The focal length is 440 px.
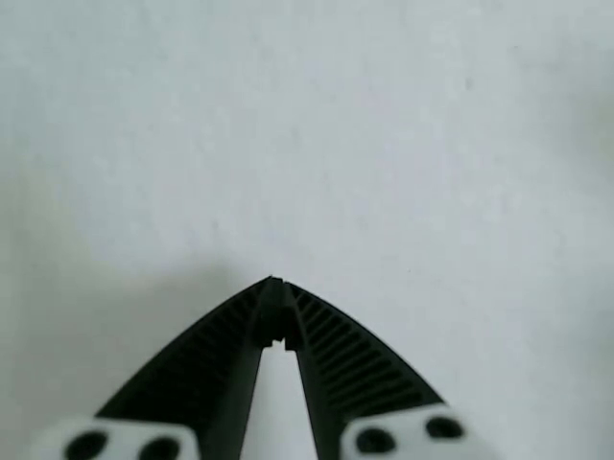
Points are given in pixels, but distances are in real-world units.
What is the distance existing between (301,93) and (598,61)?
12.0 centimetres

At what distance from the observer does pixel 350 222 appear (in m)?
0.165

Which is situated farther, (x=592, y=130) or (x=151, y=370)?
(x=592, y=130)

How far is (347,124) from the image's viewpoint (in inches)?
6.69

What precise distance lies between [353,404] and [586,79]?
0.548 feet

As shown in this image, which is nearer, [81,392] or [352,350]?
[352,350]

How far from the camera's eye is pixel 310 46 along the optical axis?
173 millimetres

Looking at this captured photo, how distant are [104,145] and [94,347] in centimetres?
7.3

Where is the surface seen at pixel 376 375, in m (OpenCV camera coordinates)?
(0.017, 0.032, 0.092)

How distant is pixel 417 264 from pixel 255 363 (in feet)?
0.264

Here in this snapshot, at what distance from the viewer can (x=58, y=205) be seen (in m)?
0.158

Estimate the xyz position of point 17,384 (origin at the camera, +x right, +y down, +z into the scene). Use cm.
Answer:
(-9.8, 5.6, 15.3)

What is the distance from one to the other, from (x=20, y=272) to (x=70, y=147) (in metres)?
0.048

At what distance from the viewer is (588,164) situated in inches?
6.73

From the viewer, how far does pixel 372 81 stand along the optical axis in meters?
0.173

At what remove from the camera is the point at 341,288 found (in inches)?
6.34

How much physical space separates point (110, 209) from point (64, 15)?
0.076 metres

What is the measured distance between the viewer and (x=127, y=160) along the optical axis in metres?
0.161

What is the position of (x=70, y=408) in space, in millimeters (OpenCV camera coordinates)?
(-79, 64, 153)

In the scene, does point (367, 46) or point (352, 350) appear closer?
point (352, 350)

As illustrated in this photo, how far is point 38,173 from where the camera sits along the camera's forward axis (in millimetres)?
158
